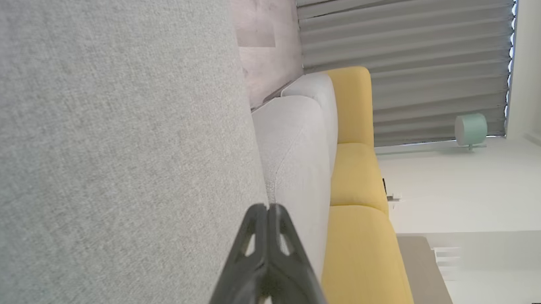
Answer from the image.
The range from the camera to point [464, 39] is 3.27 meters.
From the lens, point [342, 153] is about 2.58 meters away.
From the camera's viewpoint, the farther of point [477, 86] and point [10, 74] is point [477, 86].
